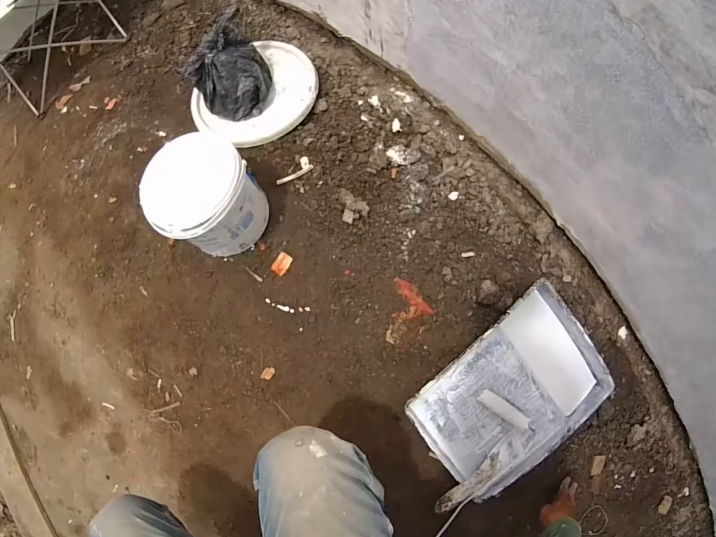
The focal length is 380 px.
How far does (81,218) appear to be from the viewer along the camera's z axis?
74.7 centimetres

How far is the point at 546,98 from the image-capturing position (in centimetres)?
47.1

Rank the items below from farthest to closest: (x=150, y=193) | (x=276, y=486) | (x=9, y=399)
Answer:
(x=9, y=399), (x=150, y=193), (x=276, y=486)

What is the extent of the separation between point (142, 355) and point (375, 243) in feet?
1.752

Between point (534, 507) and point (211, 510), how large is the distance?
696mm

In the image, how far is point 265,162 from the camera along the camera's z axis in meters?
0.769

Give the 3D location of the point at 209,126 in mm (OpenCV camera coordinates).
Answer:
(-322, -330, 779)

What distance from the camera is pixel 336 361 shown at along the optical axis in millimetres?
698

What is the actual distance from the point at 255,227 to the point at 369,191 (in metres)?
0.233

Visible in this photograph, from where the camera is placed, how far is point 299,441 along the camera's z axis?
16.00 inches

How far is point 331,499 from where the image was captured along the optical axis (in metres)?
0.369

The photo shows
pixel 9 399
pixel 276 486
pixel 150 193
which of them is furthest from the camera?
pixel 9 399

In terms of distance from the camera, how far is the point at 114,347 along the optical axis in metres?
0.697

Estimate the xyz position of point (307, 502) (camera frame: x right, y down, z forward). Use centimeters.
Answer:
(-4.5, 25.7, 36.2)

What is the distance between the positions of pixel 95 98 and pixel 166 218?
64.9cm

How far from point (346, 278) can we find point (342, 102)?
389 millimetres

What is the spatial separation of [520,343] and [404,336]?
228 millimetres

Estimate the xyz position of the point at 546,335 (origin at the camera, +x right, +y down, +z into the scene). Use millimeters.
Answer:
(370, 117, 670)

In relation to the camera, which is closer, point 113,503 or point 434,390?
point 113,503

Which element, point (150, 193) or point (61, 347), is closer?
point (150, 193)

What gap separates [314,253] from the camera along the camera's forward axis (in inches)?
29.09

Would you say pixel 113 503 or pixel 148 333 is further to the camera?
pixel 148 333

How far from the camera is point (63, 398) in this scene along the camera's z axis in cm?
66.7
